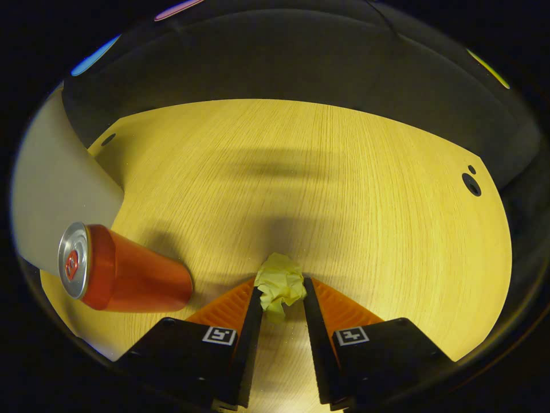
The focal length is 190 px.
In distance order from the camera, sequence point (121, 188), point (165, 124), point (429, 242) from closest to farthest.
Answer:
1. point (429, 242)
2. point (121, 188)
3. point (165, 124)

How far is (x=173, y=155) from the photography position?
0.778ft

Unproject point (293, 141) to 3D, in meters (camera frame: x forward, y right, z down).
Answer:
(0.243, 0.026, -0.104)

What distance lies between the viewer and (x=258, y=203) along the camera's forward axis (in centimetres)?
19.1

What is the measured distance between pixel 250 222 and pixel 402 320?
0.523ft

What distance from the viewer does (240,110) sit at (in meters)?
0.30

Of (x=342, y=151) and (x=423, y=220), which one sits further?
(x=342, y=151)

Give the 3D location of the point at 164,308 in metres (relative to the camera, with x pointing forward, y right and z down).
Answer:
(0.105, -0.090, 0.093)

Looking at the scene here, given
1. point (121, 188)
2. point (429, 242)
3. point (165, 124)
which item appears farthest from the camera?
point (165, 124)

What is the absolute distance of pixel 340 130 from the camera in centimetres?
26.0

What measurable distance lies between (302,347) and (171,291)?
4.92 inches

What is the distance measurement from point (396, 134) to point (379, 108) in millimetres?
76

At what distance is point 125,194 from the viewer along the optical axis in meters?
0.20

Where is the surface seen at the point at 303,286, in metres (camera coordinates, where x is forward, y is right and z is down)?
(0.131, 0.023, 0.072)

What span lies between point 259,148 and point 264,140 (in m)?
0.02

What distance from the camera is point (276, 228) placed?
6.93 inches

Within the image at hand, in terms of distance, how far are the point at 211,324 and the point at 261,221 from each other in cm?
12.1

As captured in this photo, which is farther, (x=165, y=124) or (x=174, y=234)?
(x=165, y=124)

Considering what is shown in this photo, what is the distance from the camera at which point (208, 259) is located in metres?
0.16

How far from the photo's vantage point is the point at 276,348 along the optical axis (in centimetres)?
11.4

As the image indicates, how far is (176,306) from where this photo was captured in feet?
0.39

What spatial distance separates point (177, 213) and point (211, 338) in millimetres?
163

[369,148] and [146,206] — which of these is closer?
[146,206]
